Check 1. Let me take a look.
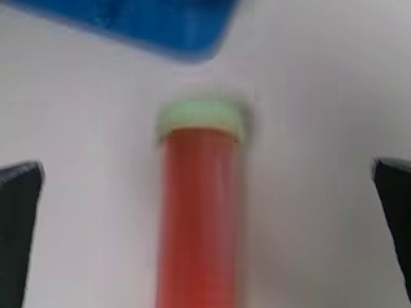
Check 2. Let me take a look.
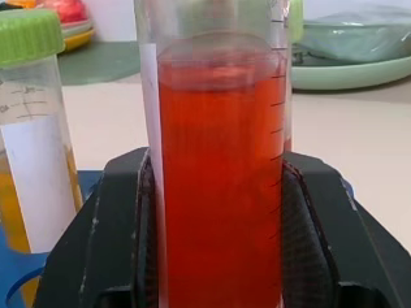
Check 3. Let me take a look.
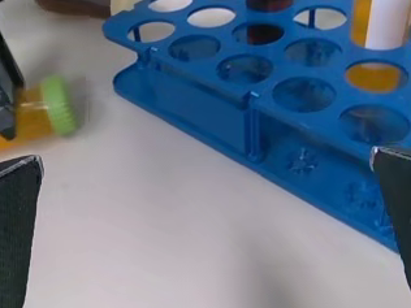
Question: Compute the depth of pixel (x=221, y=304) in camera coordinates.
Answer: 20.7 cm

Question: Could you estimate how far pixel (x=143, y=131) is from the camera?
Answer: 29.2 cm

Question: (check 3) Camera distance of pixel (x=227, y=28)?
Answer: 28.7 cm

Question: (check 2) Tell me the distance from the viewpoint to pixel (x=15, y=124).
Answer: 15.7 cm

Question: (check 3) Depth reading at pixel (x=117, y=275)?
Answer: 22.0 cm

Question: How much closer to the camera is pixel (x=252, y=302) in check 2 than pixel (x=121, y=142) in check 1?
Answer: 11.5 cm

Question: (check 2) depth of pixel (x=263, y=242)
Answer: 9.5 cm

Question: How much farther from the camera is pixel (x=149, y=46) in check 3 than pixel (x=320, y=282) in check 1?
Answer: 8.1 cm

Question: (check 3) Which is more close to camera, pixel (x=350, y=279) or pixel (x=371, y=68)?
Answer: Pixel (x=350, y=279)

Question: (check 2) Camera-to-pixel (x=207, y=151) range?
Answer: 8.7 cm

